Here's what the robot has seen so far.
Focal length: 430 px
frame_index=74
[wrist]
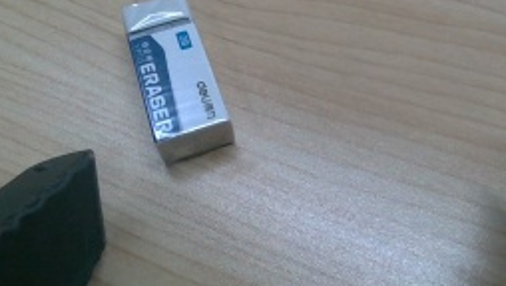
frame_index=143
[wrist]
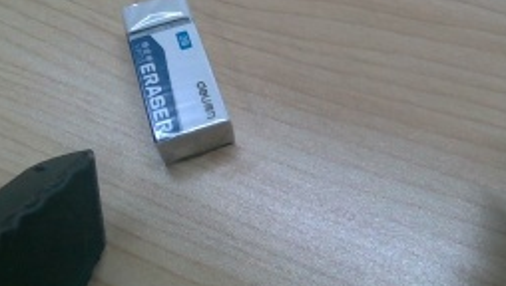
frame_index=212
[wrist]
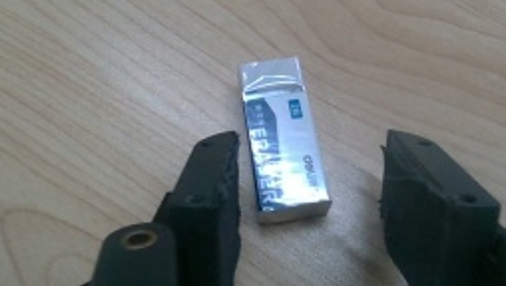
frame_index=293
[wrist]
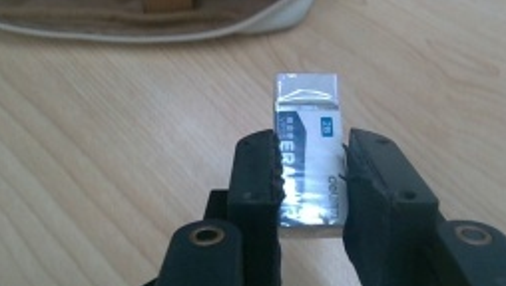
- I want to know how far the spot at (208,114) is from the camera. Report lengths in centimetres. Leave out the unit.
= 19.7
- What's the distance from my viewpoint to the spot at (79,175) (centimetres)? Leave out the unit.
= 18.8
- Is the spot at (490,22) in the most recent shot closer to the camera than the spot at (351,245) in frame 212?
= no
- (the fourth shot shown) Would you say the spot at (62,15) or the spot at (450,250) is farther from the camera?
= spot at (62,15)
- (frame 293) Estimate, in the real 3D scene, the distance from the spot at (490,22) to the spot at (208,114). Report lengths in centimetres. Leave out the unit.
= 14.6
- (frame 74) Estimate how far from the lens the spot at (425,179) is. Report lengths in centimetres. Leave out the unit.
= 10.2
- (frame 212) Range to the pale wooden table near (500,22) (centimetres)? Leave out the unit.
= 13.5
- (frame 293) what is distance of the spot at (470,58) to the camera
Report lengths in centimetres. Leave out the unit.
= 19.8
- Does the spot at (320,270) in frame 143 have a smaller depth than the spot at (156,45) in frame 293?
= yes
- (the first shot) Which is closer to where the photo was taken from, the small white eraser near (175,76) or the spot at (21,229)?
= spot at (21,229)
